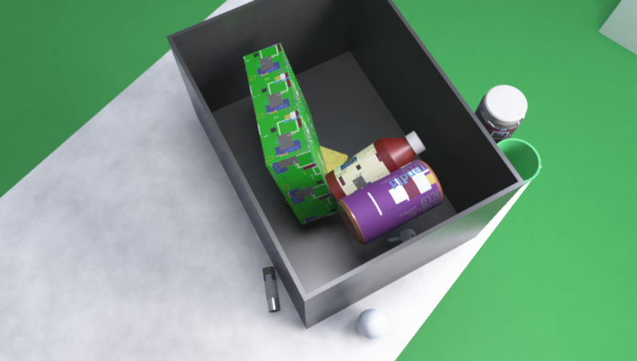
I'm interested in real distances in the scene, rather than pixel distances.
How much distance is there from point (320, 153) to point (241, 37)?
206mm

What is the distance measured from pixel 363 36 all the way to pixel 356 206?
13.86 inches

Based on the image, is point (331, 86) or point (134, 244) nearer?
point (134, 244)

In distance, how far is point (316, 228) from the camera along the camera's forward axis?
0.878 m

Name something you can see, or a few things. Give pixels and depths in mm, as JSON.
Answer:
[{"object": "battery", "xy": [271, 289], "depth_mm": 826}, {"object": "can", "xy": [390, 201], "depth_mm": 692}, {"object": "key", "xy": [403, 236], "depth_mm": 871}, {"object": "bottle", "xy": [373, 164], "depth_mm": 749}]

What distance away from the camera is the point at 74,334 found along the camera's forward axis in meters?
0.816

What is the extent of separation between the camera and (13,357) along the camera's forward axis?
2.633 ft

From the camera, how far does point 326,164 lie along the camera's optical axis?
89.0 cm

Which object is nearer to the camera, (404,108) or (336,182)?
(336,182)

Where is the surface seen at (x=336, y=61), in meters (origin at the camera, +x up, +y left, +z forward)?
(0.212, -0.033, 0.999)

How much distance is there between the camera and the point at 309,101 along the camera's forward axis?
0.967 meters

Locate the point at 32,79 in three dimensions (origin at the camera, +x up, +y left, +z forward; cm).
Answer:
(37.5, 106.1, 208.4)

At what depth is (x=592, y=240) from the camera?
1865mm

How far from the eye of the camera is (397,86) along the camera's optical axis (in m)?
0.881

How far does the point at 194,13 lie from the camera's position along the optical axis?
2.208 m

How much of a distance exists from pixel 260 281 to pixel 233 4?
527mm

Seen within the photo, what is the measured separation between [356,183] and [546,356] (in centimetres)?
127.9

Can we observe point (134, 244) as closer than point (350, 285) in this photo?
No
